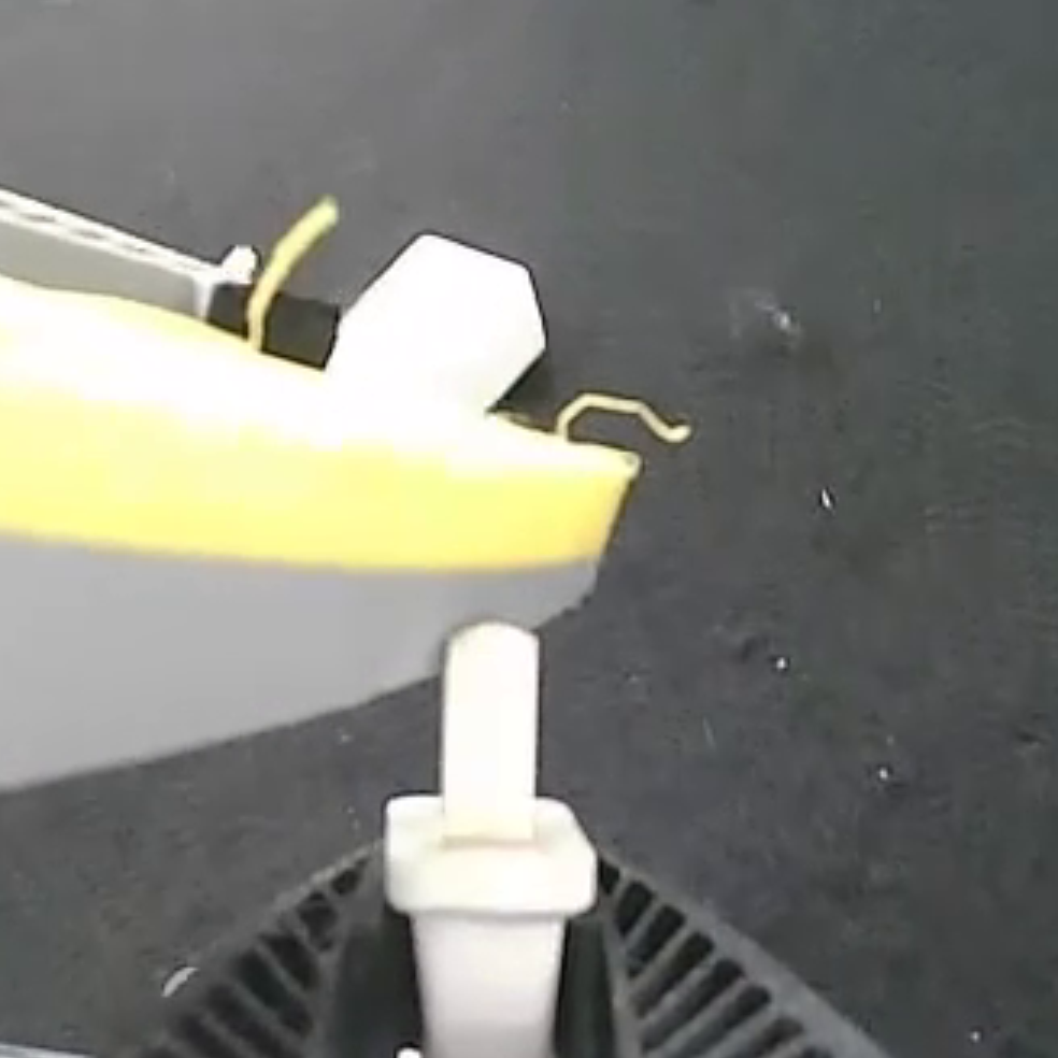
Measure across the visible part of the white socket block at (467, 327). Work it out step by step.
Physical span ≈ 4.0 cm
Edges: (354, 301), (543, 345)
Span in the image = √((543 − 354)² + (345 − 301)²) = 194 px
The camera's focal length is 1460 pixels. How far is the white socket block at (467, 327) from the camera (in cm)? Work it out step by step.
Depth = focal length × physical span ÷ span in the image = 1460 × 4.0 ÷ 194 = 30.1 cm
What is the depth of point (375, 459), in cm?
8.9
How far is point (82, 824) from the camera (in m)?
0.252
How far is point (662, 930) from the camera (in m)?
0.118
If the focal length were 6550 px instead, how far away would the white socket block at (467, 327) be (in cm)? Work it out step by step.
Depth = focal length × physical span ÷ span in the image = 6550 × 4.0 ÷ 194 = 135.1 cm
